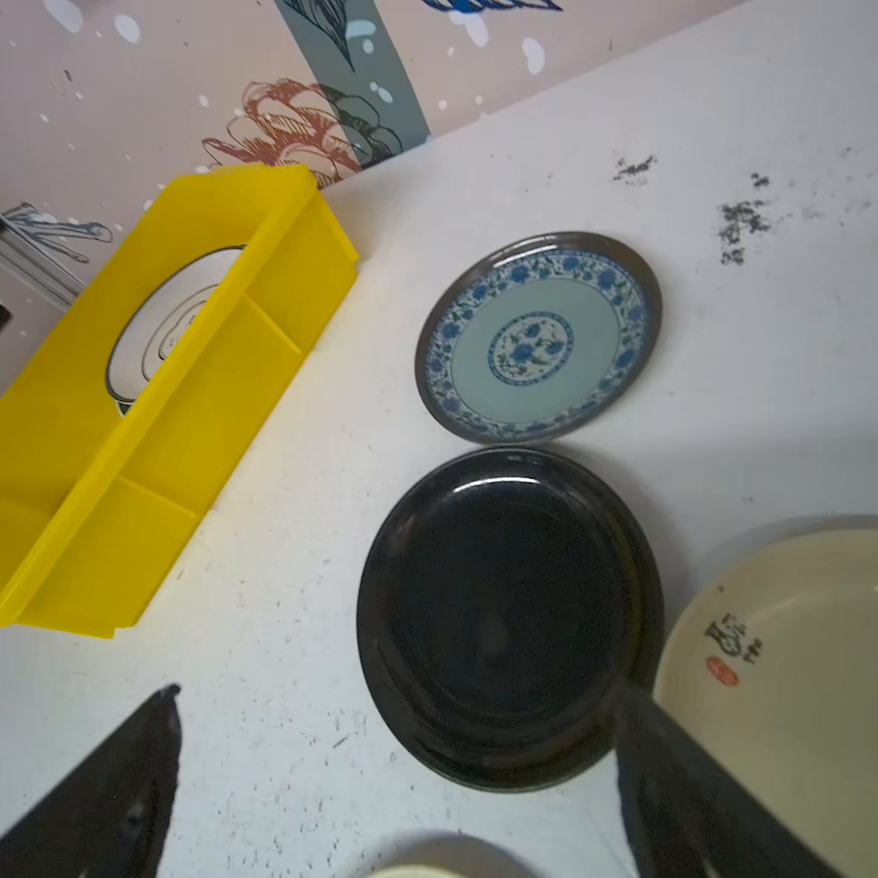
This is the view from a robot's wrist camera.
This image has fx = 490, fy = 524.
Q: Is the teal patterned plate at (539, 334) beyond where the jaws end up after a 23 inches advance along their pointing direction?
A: No
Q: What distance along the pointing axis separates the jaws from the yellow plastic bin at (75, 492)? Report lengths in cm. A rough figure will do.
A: Looks like 20 centimeters.
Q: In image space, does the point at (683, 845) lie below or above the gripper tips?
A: In the shot, the point at (683, 845) is below the gripper tips.
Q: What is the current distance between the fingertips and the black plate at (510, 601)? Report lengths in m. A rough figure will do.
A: It measures 0.17 meters.
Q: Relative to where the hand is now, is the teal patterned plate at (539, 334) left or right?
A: Pretty sure it's right.
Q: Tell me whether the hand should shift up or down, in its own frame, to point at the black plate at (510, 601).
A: In the gripper's own frame, pointing straight at the black plate at (510, 601) requires the gripper to move down.
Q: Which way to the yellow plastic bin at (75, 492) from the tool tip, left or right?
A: I'm going with left.
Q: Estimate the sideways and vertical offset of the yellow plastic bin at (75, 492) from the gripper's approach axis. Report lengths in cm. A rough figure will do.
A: Move the gripper 21 centimeters left and 8 centimeters down.
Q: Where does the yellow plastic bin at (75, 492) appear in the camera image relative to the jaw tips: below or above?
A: The yellow plastic bin at (75, 492) appears above the jaw tips in the camera image.
